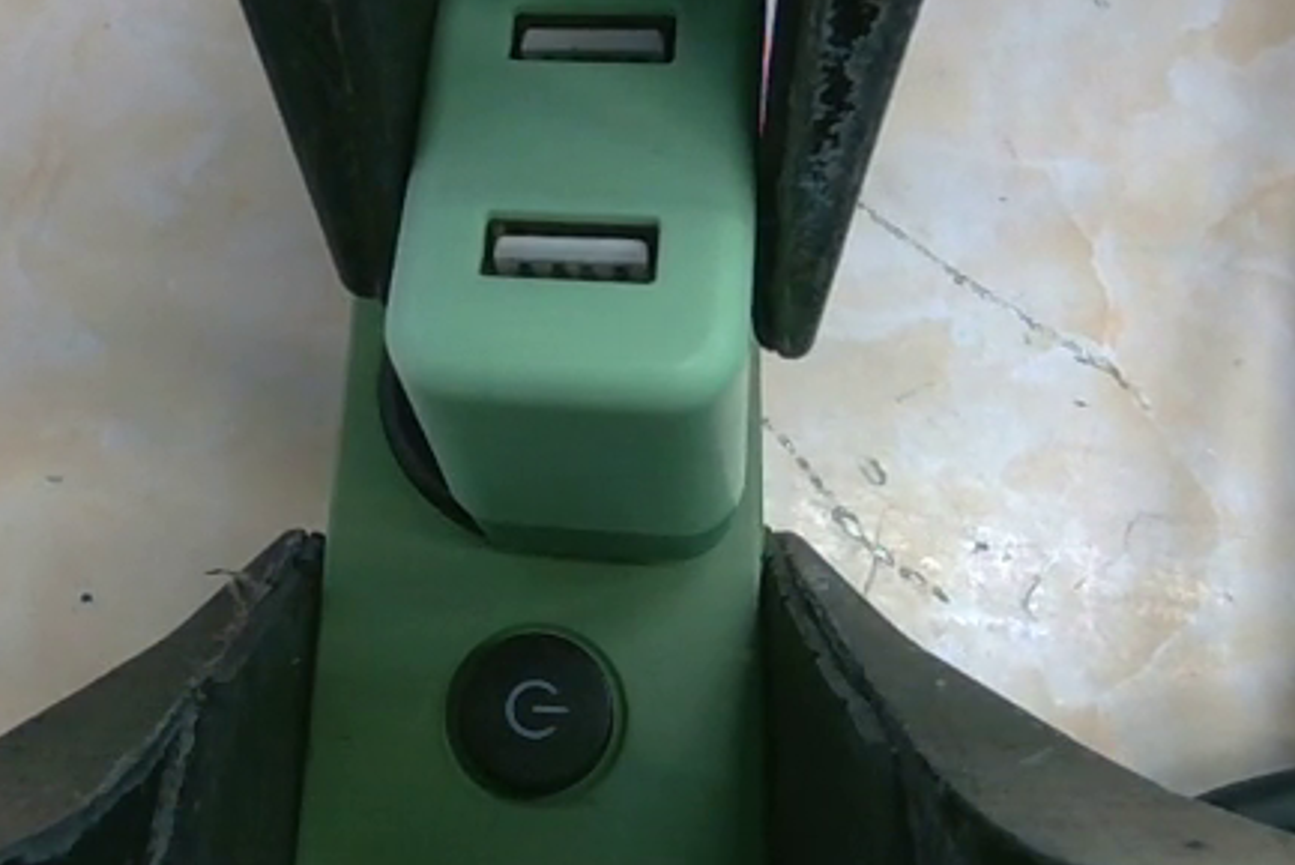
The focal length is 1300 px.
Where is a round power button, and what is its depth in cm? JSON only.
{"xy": [530, 701], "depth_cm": 12.2}
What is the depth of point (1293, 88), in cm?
18.9
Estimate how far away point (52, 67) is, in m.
0.19
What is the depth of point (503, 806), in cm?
12.0
